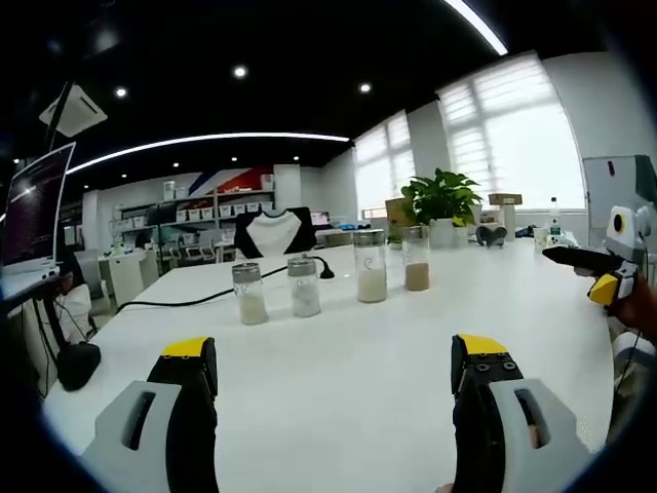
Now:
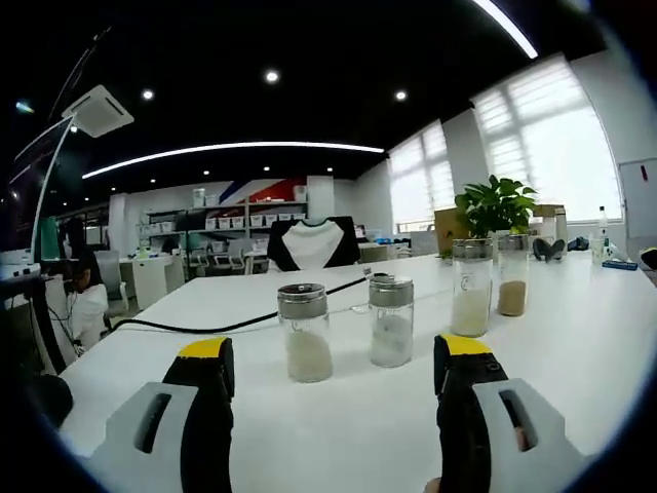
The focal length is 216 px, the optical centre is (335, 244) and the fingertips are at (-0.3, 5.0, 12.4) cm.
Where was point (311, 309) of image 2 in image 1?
[251, 277]
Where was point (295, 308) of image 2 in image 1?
[241, 277]
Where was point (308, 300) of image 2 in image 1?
[249, 271]
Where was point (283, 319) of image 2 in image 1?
[235, 285]
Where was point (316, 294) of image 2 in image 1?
[254, 267]
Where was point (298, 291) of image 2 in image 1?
[244, 266]
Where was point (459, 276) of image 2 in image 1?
[363, 258]
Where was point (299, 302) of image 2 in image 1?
[244, 273]
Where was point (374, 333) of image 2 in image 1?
[294, 295]
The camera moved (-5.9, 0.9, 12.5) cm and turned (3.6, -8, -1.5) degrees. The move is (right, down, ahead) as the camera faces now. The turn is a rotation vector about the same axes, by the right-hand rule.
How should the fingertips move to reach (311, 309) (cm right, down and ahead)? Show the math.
Same point in image 1: (251, 277)
Lens distortion: too large to triangulate
Depth ≈ 16.9 cm
Right of the camera ≈ -1.9 cm
Down from the camera ≈ 5.3 cm
From the fingertips = (right, down, depth) - fingertips = (-1.9, 5.3, 16.9) - (-0.3, 5.0, 12.4) = (-1.6, 0.3, 4.5) cm
Between the fingers? no
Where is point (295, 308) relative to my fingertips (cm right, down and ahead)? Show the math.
Same point in image 1: (241, 277)
Lens distortion: too large to triangulate
Depth ≈ 16.8 cm
Right of the camera ≈ -3.3 cm
Down from the camera ≈ 5.2 cm
From the fingertips = (right, down, depth) - fingertips = (-3.3, 5.2, 16.8) - (-0.3, 5.0, 12.4) = (-3.0, 0.2, 4.4) cm
Between the fingers? no
